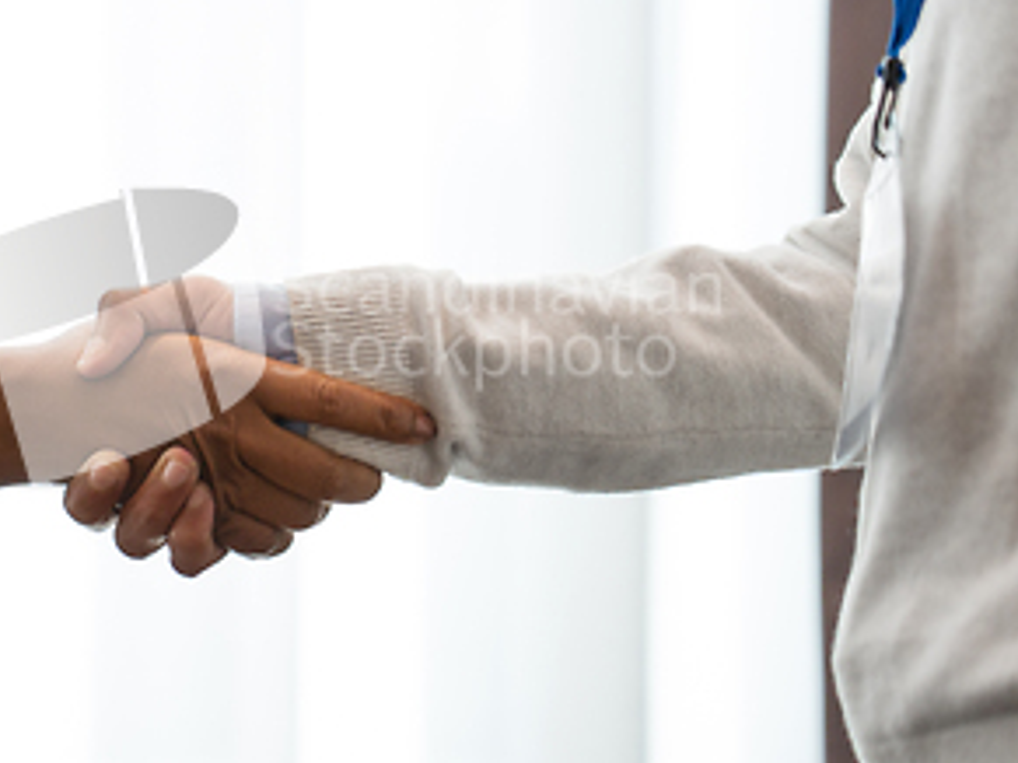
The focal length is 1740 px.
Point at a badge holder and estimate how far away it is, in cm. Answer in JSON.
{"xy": [876, 285], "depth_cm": 63.5}
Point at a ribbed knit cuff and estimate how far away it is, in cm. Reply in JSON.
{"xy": [365, 355], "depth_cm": 75.9}
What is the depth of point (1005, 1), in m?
0.59
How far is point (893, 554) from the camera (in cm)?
59.4
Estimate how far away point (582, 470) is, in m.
0.74
